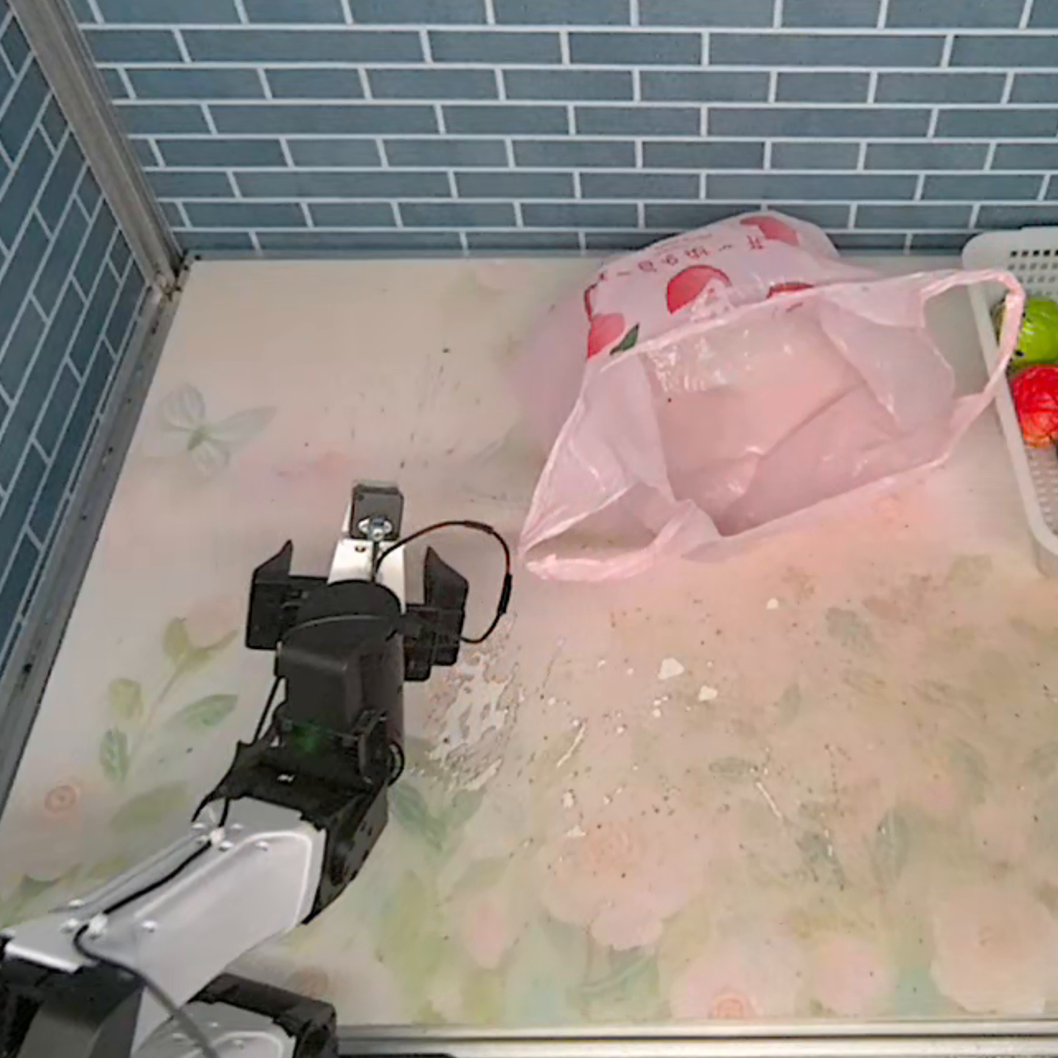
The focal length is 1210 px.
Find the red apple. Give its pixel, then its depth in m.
(1047, 401), 1.038 m
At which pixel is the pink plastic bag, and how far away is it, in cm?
(734, 381), 113.3 cm
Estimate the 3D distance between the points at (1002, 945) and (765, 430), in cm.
45.7
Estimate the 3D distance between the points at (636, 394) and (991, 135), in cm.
48.1
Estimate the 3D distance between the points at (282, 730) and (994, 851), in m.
0.502
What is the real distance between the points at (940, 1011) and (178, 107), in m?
0.988
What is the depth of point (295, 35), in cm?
107.0
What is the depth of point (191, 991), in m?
0.537
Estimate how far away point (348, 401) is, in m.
1.121
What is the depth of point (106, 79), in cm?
111.4
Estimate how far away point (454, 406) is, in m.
1.121
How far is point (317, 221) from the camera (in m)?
1.252
